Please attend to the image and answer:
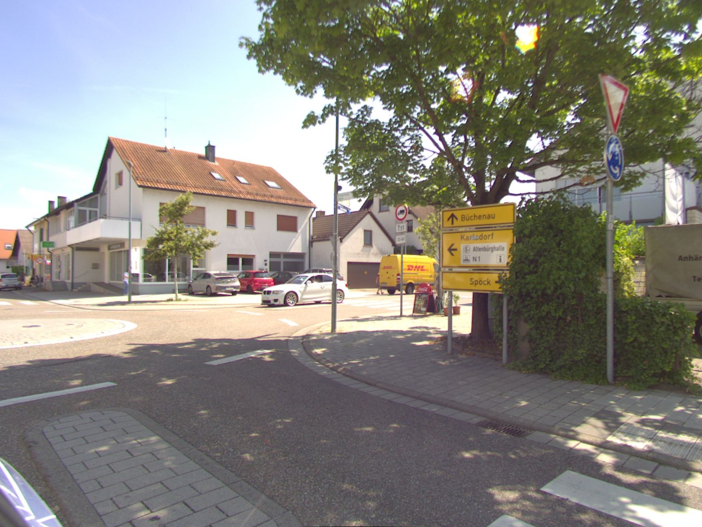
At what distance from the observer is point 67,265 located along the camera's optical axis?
38299 mm

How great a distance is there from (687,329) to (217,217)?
2912cm

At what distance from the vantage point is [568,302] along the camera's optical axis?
261 inches

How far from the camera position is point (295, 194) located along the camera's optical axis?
1468 inches

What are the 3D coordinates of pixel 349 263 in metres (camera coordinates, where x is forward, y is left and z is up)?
(34.06, 0.08, -0.01)

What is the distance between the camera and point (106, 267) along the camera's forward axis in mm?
34042

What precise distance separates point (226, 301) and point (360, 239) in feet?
43.9

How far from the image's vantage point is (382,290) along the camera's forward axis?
2948 centimetres

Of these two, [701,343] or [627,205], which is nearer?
[701,343]

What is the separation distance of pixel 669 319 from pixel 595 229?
57.3 inches

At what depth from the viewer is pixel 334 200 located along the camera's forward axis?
35.8ft

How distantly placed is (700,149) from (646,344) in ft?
8.96

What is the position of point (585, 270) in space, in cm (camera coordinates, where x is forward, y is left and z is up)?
(623, -337, -9)

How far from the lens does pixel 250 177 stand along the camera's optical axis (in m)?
37.2

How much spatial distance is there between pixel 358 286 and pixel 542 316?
28.5 m

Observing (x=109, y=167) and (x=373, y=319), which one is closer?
(x=373, y=319)

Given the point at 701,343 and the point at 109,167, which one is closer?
the point at 701,343

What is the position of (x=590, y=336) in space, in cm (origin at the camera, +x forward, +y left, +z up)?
(632, -349, -102)

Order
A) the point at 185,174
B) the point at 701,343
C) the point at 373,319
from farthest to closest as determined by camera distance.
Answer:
the point at 185,174, the point at 373,319, the point at 701,343

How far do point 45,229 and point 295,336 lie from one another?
45.5m

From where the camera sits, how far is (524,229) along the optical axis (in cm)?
646

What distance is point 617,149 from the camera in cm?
585

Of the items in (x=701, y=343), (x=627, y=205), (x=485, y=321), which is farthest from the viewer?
(x=627, y=205)
